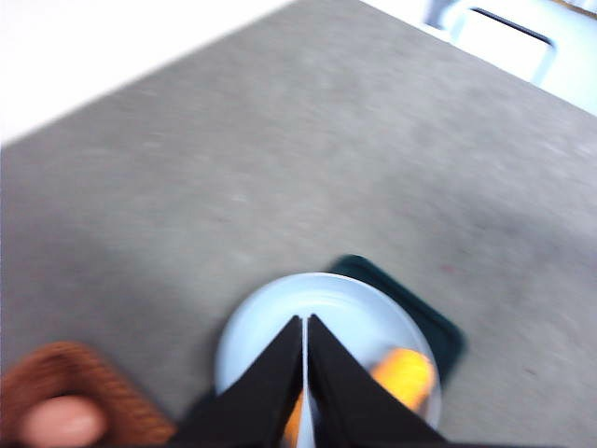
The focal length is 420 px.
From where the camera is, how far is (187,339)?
1.439 feet

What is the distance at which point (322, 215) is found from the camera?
0.558 m

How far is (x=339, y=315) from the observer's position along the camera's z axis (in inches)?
18.43

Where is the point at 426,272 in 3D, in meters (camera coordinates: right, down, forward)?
(0.148, 0.058, 0.519)

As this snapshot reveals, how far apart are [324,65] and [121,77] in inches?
13.43

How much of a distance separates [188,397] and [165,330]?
0.074m

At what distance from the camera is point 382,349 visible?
17.64 inches

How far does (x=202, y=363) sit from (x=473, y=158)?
0.490 meters

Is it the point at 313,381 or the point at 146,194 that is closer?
the point at 313,381

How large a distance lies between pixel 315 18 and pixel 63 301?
2.329ft

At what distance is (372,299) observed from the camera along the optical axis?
46.1 centimetres

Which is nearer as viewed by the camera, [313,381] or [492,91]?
[313,381]

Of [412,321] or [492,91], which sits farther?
[492,91]

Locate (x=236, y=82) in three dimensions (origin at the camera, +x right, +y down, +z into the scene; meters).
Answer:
(-0.116, -0.238, 0.713)

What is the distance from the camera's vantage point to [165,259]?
0.495m

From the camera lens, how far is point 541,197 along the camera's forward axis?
61.5 centimetres

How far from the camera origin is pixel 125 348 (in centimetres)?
42.5
